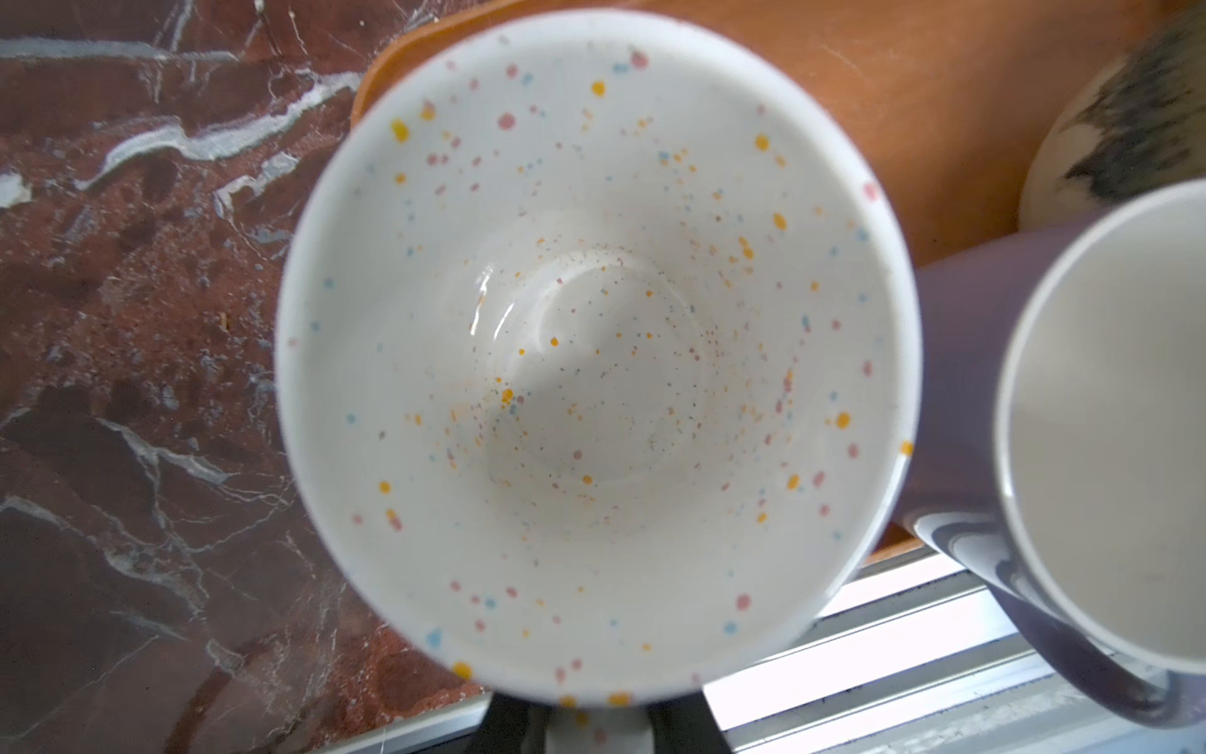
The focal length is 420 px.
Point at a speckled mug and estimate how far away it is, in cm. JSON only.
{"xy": [600, 333], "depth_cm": 13.0}
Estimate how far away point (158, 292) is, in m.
0.167
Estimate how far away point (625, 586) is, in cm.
7.9
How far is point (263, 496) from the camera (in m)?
0.170
